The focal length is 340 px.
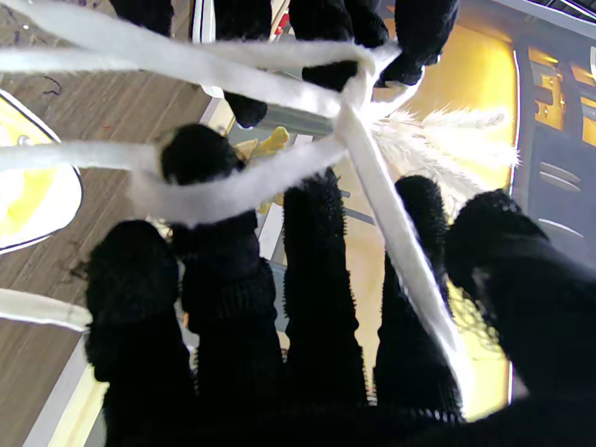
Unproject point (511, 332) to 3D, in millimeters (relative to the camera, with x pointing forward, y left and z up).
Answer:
(58, -36, -19)

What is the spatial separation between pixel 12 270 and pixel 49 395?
0.602 feet

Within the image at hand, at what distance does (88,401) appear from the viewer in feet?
1.20

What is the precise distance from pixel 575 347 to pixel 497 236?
0.074 ft

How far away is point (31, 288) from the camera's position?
0.28 meters

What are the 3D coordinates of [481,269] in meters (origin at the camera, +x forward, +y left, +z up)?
(0.065, -0.035, -0.009)

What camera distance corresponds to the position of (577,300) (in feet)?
0.17

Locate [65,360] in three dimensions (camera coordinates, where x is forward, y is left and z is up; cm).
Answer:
(35.9, 25.3, -14.9)

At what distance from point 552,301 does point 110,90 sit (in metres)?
0.33

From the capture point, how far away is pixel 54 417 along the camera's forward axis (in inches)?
13.60

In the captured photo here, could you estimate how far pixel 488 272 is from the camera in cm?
6.4

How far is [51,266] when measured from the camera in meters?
0.29

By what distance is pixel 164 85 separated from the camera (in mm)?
387

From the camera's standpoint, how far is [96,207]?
328 millimetres

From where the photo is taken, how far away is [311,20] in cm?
13.2
